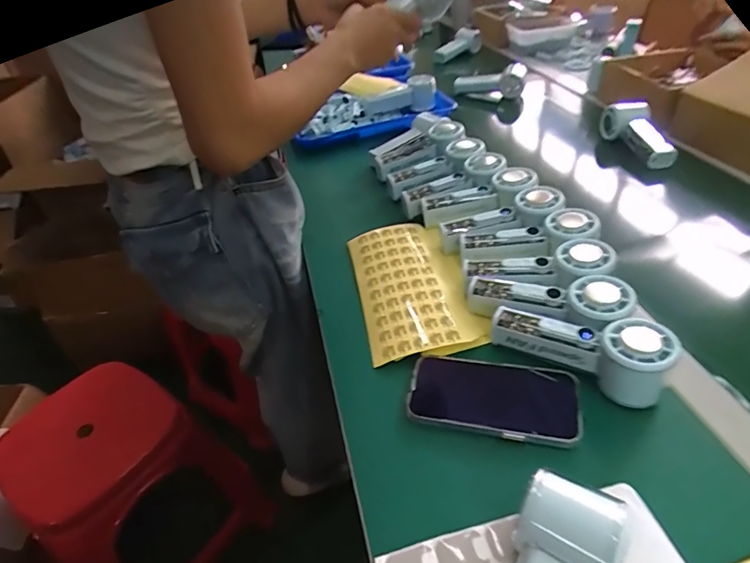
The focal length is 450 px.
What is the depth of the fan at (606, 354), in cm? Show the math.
Opposite edges: (499, 308), (663, 387)
Actual size ≈ 16.8 cm
Size in the image = √((663 − 499)² + (387 − 308)²) = 182 px
Distance from the camera = focal length × actual size ÷ size in the image = 450 × 16.8 ÷ 182 = 41.5 cm
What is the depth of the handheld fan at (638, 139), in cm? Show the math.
Opposite edges: (604, 108), (677, 156)
Actual size ≈ 14.4 cm
Size in the image = √((677 − 604)² + (156 − 108)²) = 87 px
Distance from the camera = focal length × actual size ÷ size in the image = 450 × 14.4 ÷ 87 = 74.5 cm
